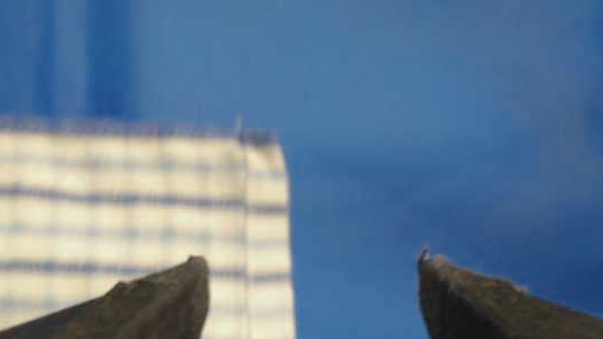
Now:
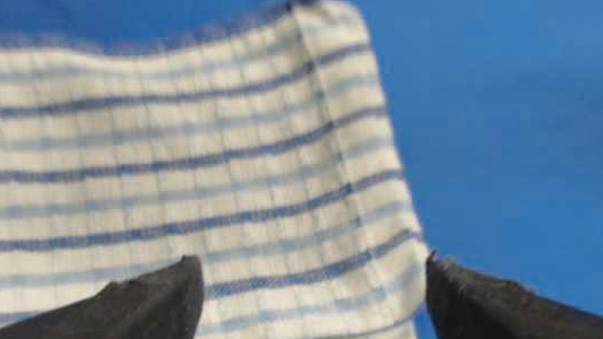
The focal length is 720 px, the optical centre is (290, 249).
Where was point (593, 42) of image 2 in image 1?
[404, 143]
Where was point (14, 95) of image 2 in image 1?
out of view
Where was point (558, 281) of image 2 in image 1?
out of view
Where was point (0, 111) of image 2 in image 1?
out of view
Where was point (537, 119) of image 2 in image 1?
[337, 225]
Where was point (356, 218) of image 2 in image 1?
hidden
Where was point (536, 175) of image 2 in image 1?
[327, 288]
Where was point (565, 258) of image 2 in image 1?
out of view
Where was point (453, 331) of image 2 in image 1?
on the gripper
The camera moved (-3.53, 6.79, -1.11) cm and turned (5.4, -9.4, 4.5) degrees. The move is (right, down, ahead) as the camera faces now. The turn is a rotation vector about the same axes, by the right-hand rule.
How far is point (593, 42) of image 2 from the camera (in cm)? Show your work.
In image 1: (404, 143)
Lens distortion: small
With the camera's turn undone = (404, 143) rotated by (-5.4, 9.4, -4.5) degrees = (521, 195)
Shift in y = 195 − 42 = 153 px
Pixels from centre = 195 − 249 = -54 px
Depth = (focal length × move down − pixels from centre × move ahead) / shift = (720 × 6.79 − (-54) × (-1.11)) / 153 = (4888.8 − 59.94) / 153 = 4828.86 / 153 = 31.6 cm
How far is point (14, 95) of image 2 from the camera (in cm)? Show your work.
In image 1: out of view, so can't triangulate
Estimated depth ≈ 28.5 cm
